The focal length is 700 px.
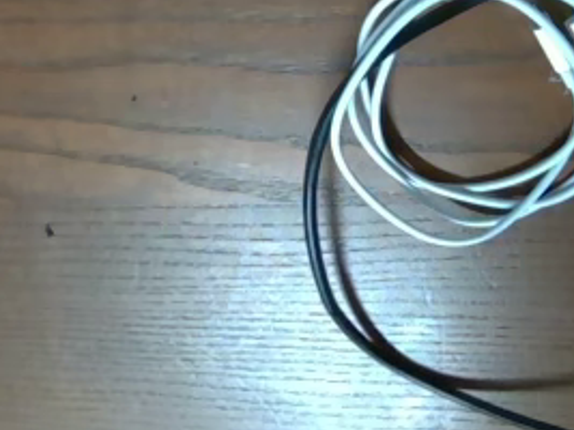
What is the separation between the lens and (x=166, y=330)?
28.3cm

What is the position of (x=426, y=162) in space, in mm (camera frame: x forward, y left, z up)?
(234, -47, 18)

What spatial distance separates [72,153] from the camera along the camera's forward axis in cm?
26.0

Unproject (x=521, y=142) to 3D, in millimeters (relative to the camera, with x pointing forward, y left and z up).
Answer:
(225, -76, 24)

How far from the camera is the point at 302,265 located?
259mm

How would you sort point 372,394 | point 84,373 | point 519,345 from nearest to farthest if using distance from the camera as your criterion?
point 519,345 < point 372,394 < point 84,373

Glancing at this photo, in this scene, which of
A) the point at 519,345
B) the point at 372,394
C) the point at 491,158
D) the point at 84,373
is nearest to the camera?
the point at 491,158

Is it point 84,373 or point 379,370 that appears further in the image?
point 84,373

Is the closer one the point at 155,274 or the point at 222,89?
the point at 222,89

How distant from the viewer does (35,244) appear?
280mm

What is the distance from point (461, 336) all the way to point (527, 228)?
0.049 meters

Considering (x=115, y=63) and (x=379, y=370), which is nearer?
(x=115, y=63)

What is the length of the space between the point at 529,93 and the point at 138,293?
164 millimetres

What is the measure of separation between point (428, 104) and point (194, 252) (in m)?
0.104

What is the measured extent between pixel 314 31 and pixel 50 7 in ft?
0.305

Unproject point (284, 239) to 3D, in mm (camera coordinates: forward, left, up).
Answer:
(257, 1, -9)

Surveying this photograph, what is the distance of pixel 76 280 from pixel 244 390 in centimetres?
8.1

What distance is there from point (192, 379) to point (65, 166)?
0.331ft

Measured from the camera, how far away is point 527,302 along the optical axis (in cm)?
24.7

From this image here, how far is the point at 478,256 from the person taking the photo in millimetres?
244

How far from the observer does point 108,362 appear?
0.296 metres

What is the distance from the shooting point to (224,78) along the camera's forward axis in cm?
23.6

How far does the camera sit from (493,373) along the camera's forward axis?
0.859ft
